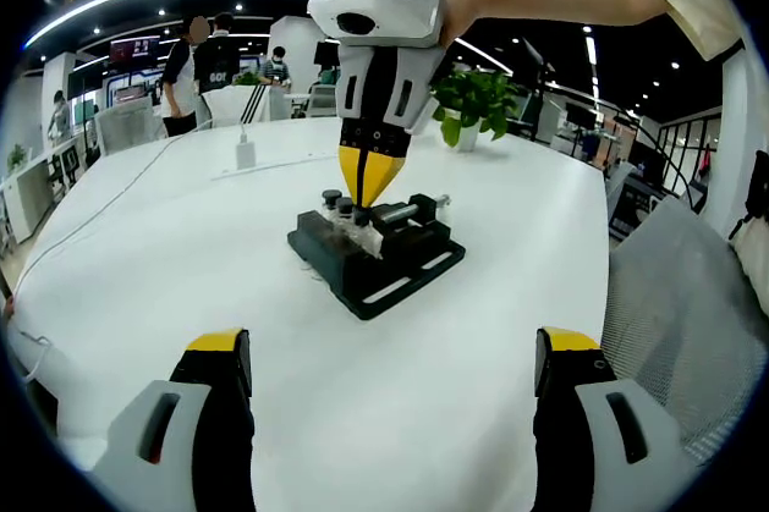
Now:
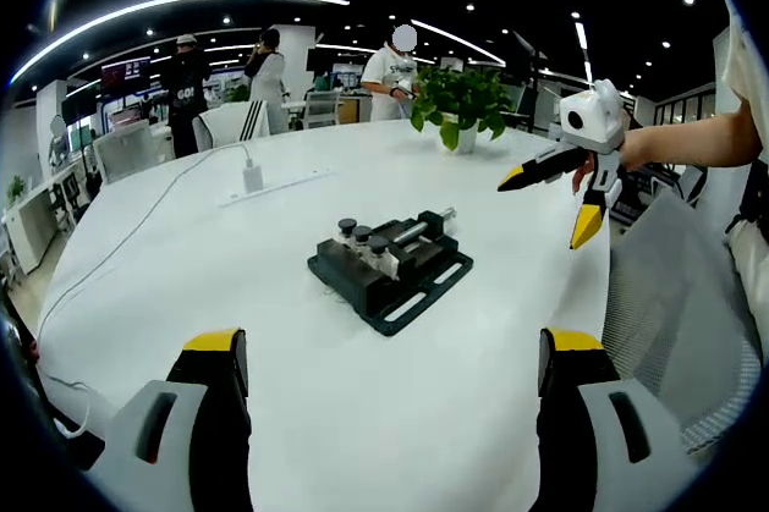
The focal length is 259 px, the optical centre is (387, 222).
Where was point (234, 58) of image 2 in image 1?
[243, 45]
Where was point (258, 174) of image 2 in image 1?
[251, 150]
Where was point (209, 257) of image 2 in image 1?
[190, 226]
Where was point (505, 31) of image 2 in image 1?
[515, 40]
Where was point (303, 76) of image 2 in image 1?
[310, 69]
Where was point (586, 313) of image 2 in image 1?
[584, 312]
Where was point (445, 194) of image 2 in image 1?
[441, 186]
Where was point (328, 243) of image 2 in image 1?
[309, 215]
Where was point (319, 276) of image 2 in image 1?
[298, 252]
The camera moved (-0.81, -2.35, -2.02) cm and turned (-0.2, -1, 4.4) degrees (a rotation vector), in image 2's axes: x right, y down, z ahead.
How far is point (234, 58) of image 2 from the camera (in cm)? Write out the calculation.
Match in image 1: (243, 45)
Lens distortion: too large to triangulate
Depth ~ 408.1 cm
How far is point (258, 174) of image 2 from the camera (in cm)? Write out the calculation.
Match in image 1: (251, 150)
Lens distortion: too large to triangulate
Depth ~ 45.0 cm
